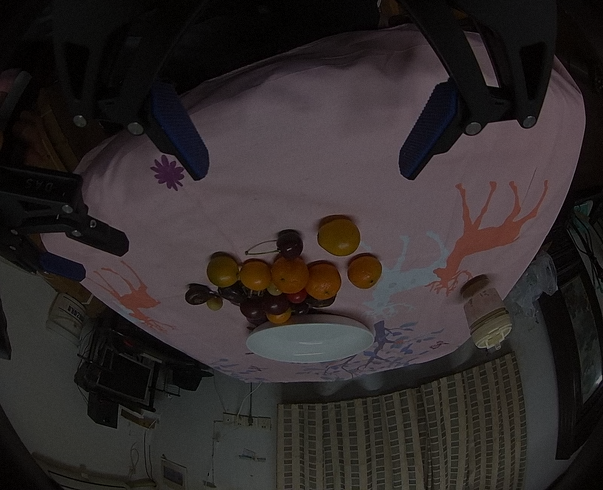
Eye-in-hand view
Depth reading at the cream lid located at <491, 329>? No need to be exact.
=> 11 inches
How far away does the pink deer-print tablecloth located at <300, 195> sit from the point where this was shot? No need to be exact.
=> 8 inches
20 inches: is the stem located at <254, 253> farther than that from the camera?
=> no
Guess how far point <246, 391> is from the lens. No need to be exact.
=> 48 inches
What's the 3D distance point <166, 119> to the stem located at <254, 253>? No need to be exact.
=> 8 inches
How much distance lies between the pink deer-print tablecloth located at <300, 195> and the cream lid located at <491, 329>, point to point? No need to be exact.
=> 14 inches
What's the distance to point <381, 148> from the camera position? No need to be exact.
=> 6 inches
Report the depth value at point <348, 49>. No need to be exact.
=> 5 inches
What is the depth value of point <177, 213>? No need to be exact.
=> 8 inches
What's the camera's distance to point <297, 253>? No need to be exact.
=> 9 inches
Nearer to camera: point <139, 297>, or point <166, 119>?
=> point <166, 119>
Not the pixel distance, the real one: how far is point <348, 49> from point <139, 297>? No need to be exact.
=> 19 inches
